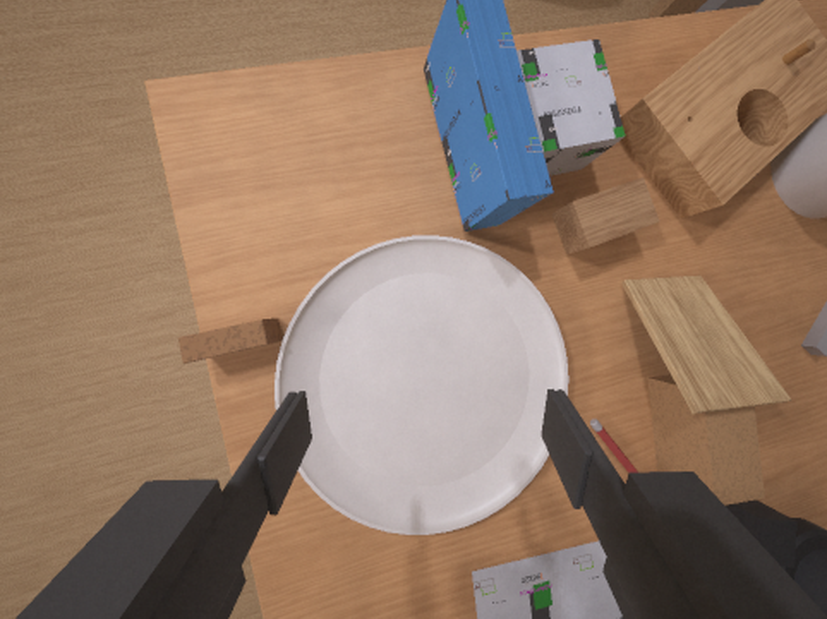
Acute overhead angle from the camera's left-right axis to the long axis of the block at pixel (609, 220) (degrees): 20
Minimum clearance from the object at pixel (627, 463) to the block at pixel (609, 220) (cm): 15.2
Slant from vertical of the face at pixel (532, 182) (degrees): 79
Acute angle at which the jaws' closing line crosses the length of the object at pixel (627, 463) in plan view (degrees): 51
